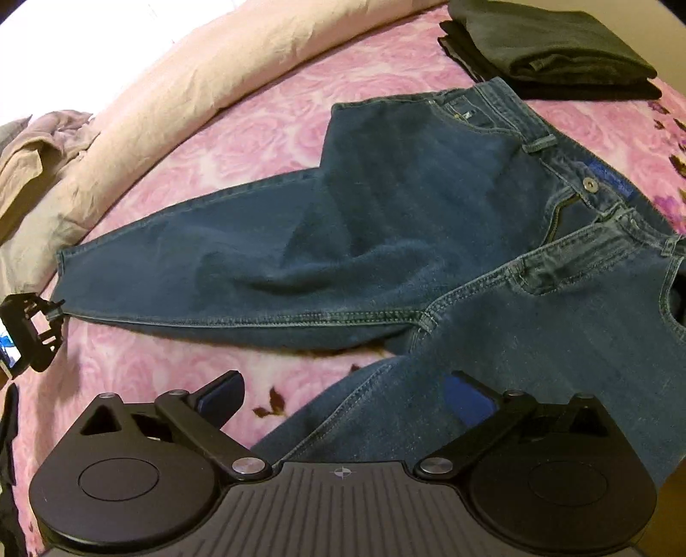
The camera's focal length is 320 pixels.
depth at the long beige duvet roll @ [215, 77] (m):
0.424
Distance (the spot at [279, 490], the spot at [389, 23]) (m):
0.729
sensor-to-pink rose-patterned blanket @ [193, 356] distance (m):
0.270
